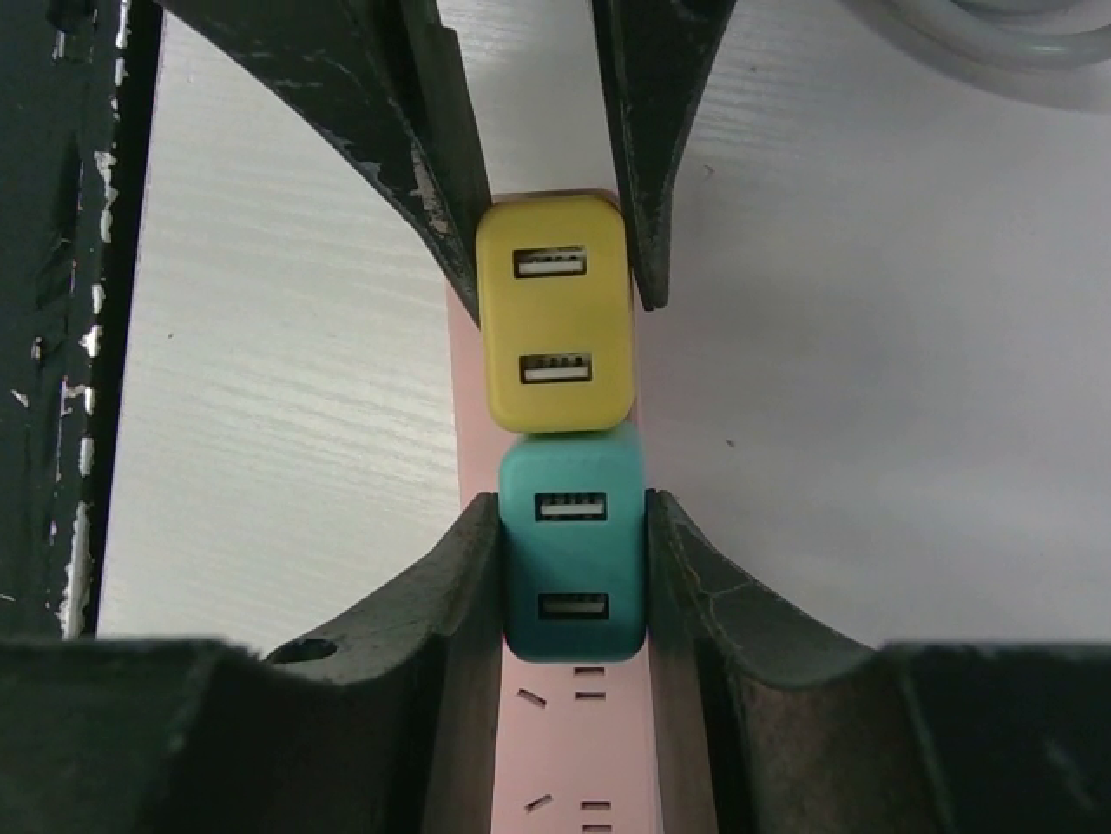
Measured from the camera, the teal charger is 12.9 cm away.
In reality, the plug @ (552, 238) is 2.6 cm wide.
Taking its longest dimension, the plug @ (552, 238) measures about 3.9 cm.
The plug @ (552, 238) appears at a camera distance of 12.5 cm.
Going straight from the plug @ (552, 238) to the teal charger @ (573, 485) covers 4.2 cm.
